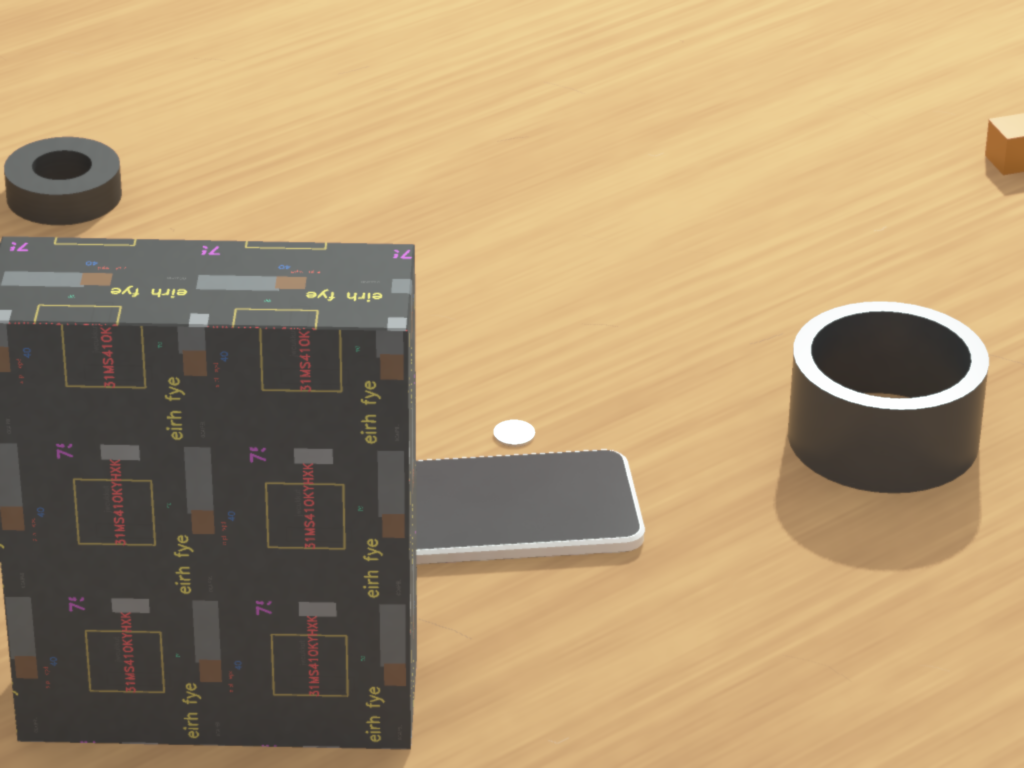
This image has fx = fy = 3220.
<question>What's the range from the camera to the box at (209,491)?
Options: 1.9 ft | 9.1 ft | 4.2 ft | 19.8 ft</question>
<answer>4.2 ft</answer>
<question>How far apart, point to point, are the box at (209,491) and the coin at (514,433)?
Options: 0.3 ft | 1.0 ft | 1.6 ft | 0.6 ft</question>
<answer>1.0 ft</answer>
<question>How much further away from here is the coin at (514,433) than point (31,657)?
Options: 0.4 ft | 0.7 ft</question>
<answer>0.7 ft</answer>
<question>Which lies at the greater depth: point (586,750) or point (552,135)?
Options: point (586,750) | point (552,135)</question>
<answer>point (552,135)</answer>
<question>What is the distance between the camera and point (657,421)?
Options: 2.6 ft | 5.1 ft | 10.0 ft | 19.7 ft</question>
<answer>5.1 ft</answer>
